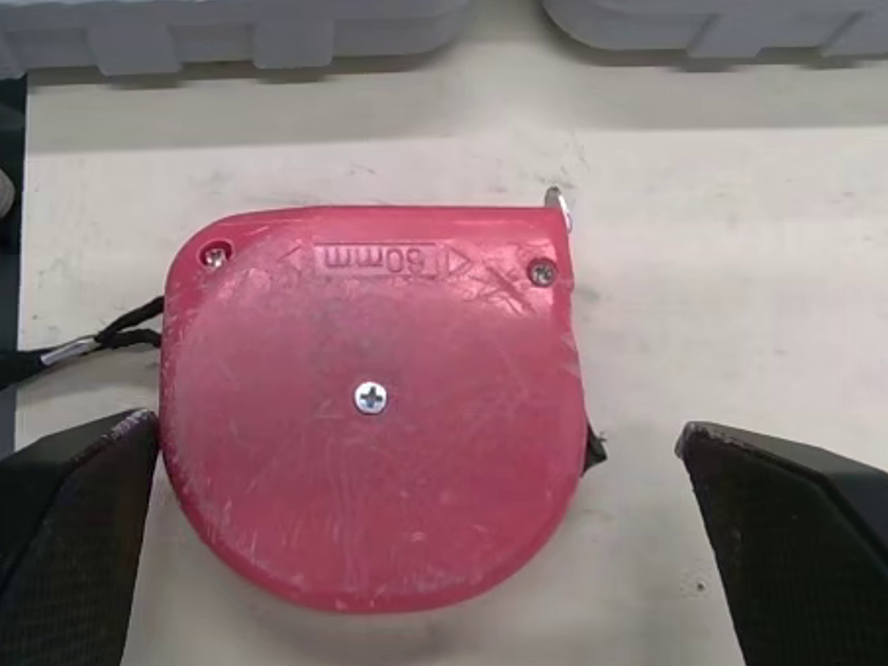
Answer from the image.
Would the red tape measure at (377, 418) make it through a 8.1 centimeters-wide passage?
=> yes
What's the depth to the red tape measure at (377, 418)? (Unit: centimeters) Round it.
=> 9
